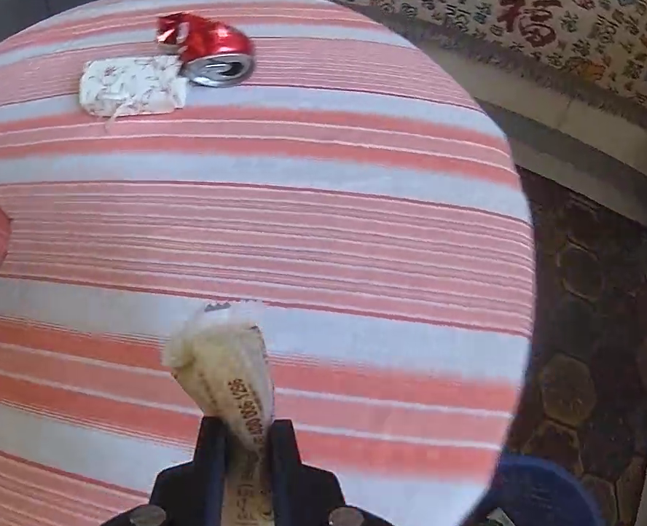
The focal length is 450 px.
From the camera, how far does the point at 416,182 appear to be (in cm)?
30.3

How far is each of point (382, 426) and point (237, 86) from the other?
28.7cm

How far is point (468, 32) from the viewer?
2.568 ft

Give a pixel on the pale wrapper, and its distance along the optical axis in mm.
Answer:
(231, 369), 108 mm

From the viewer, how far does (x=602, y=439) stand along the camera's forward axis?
0.649 meters

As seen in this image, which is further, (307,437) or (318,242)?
(318,242)

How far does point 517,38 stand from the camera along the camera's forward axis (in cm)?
74.5

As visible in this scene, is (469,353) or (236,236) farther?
(236,236)

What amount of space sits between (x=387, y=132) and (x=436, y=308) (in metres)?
0.144

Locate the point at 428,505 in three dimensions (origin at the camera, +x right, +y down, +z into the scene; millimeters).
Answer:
(57, 118, 197)

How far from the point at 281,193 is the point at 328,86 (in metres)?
0.124

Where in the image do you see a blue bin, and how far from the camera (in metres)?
(551, 522), 0.426 metres

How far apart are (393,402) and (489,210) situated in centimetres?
15.0

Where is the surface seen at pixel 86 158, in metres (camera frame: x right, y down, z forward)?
(-0.182, -0.087, 0.310)

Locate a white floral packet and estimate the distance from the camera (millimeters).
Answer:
[129,89], 310 millimeters

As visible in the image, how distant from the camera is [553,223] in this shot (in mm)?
884

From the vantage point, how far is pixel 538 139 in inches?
36.88

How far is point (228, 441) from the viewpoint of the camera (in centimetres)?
10.7

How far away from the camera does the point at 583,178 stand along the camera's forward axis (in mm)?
952

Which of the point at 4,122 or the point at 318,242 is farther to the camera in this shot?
the point at 4,122

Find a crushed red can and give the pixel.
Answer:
[213,45]
